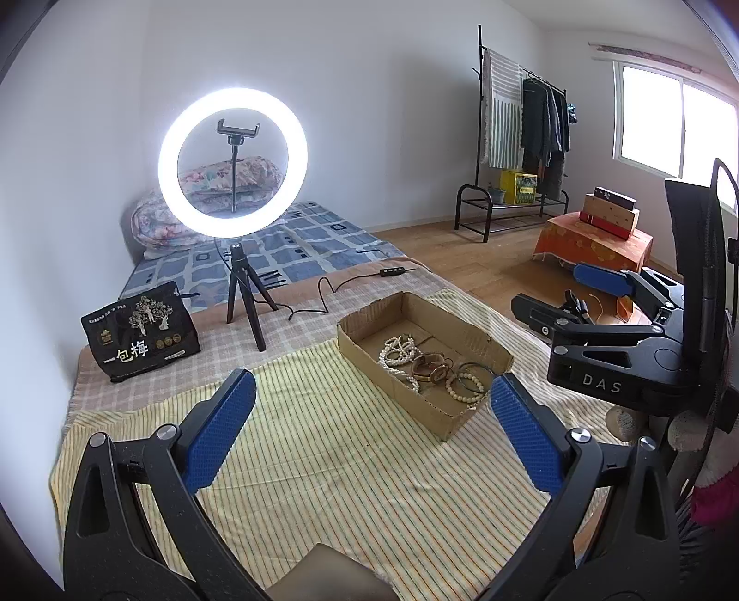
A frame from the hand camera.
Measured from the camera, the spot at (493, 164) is 182 cm away.
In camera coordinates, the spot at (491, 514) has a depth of 24 cm.
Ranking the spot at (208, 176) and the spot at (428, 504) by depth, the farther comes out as the spot at (208, 176).
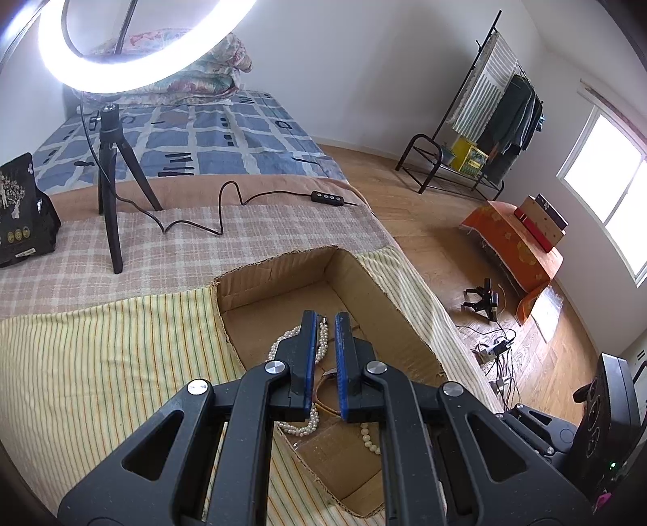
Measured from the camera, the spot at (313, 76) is 127 cm away.
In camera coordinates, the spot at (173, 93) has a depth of 67 cm.
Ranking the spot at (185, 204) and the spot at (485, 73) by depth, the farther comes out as the spot at (485, 73).
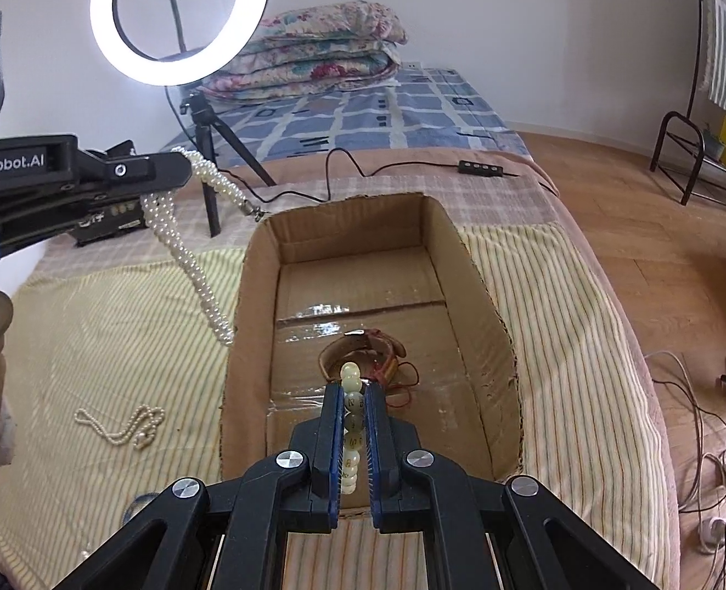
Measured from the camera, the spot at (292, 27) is 80 cm away.
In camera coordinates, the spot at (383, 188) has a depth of 45 cm.
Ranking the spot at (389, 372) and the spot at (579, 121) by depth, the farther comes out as the spot at (579, 121).
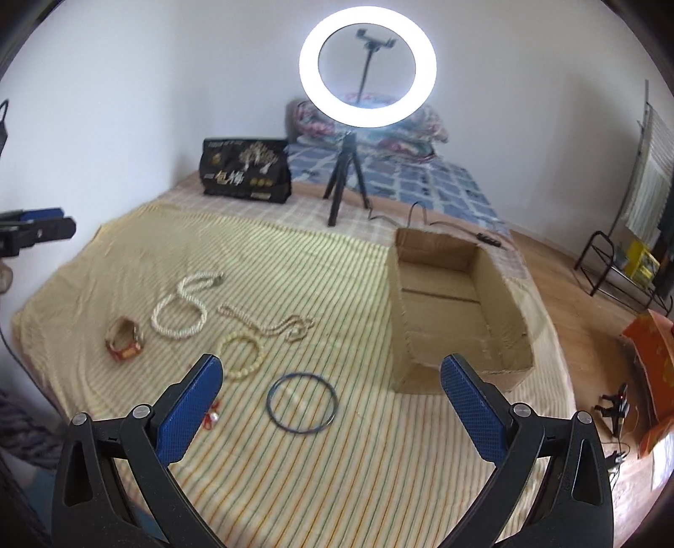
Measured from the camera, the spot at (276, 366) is 27 cm away.
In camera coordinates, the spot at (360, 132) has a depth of 110 cm.
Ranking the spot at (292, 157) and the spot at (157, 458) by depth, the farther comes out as the spot at (292, 157).
